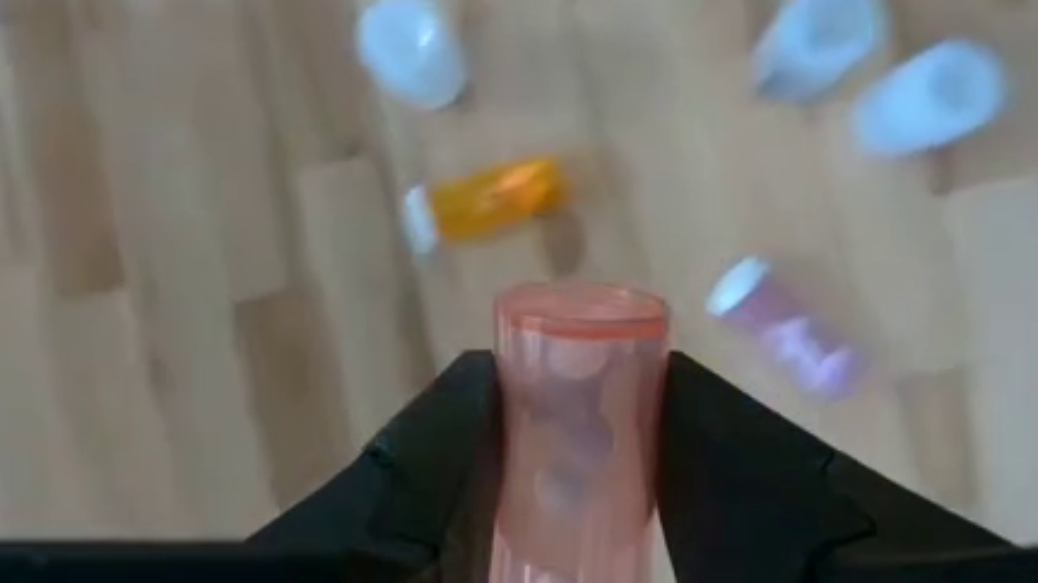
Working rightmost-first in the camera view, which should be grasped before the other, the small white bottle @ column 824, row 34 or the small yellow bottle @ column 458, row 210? The small white bottle.
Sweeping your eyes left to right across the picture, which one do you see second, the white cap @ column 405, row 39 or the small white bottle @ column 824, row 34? The small white bottle.
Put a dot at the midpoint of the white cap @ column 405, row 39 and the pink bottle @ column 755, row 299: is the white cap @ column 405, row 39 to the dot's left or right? Left.
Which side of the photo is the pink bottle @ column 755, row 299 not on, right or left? Left.
